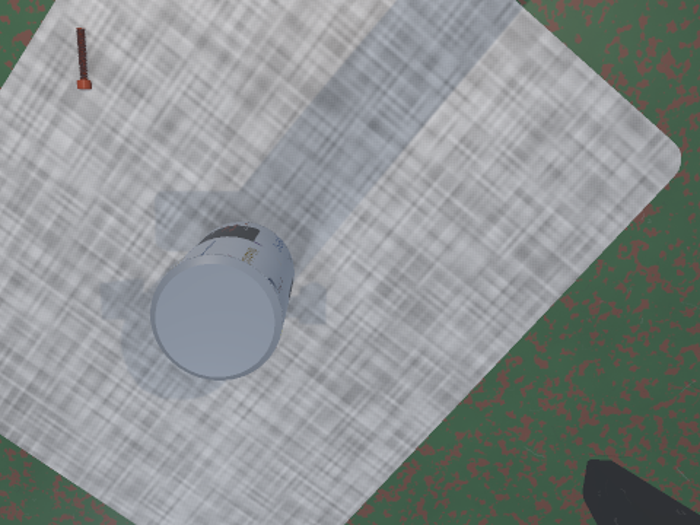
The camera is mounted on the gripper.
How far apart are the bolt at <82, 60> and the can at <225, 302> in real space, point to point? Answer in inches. 7.9 inches
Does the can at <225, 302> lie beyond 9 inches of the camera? Yes.
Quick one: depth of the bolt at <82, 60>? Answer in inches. Somewhere near 14.9 inches.
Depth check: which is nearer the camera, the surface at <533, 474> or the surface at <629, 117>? The surface at <629, 117>, it seems.
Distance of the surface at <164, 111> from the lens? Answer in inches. About 15.5 inches from the camera.
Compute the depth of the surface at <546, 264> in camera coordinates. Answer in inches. The surface at <546, 264> sits about 16.9 inches away.
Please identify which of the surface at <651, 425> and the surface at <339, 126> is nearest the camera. It looks like the surface at <339, 126> is nearer.
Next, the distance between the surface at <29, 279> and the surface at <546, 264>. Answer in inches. Just about 14.9 inches.
